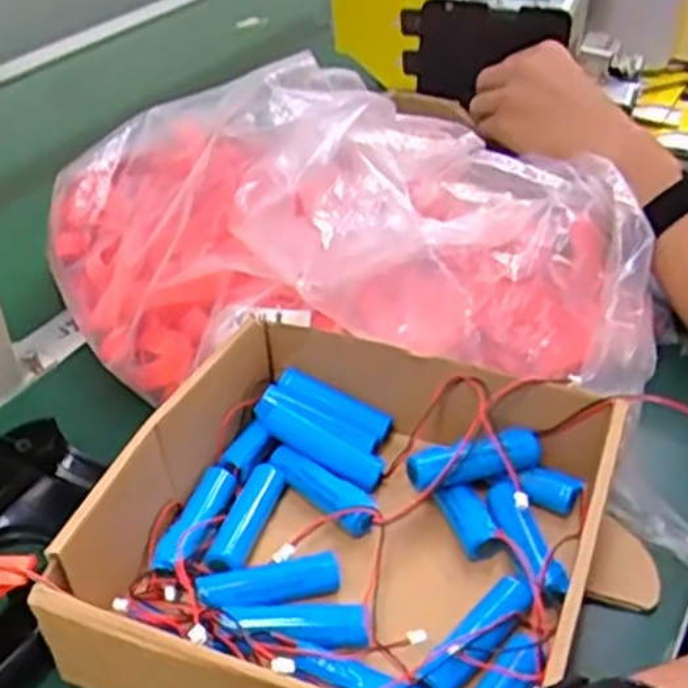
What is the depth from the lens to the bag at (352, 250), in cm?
54.0
